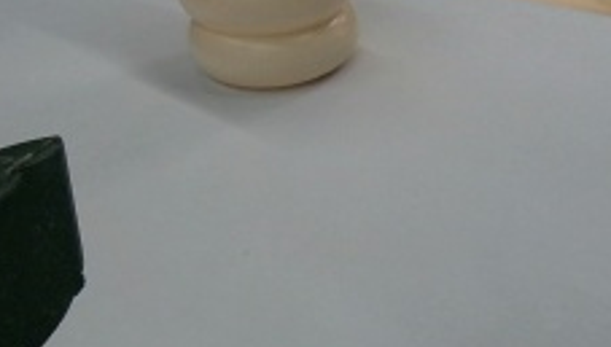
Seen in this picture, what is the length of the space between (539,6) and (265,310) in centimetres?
32.0

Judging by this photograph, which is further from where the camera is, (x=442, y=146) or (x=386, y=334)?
(x=442, y=146)

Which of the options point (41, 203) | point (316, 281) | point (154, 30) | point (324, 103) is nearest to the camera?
point (41, 203)

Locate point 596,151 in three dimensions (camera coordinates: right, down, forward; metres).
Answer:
(0.133, -0.010, 0.263)

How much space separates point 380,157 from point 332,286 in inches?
3.28

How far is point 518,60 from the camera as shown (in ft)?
1.123

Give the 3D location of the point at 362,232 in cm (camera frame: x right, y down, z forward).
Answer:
(2.3, 2.3, 23.1)

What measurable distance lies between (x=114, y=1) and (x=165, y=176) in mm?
264

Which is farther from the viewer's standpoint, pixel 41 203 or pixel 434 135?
pixel 434 135

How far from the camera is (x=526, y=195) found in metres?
0.242

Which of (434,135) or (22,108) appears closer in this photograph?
(434,135)

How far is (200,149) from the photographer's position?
0.291 meters

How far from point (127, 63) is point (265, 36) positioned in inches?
4.43

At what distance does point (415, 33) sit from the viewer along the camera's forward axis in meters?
0.385

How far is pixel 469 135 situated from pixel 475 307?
108mm

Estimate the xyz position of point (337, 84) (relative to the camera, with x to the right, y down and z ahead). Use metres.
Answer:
(0.019, -0.051, 0.334)

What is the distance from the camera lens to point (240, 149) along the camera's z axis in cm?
28.8

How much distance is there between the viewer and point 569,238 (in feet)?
0.718

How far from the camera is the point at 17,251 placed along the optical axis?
75 millimetres

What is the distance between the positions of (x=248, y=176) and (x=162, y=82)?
118mm

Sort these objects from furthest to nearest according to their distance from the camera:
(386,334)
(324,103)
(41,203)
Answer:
(324,103) > (386,334) > (41,203)

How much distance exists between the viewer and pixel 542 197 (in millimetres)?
239

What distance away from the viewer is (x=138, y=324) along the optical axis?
0.203 m
